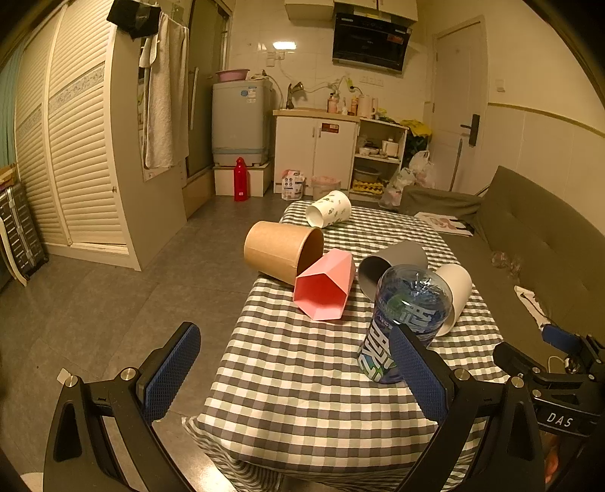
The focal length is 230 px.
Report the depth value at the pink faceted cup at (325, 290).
29.8 centimetres or so.
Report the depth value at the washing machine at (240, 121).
167.7 centimetres or so.
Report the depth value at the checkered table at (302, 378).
21.0 centimetres or so.
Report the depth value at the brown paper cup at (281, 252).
28.7 centimetres or so.
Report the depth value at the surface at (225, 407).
17.7 centimetres or so.
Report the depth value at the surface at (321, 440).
15.5 centimetres or so.
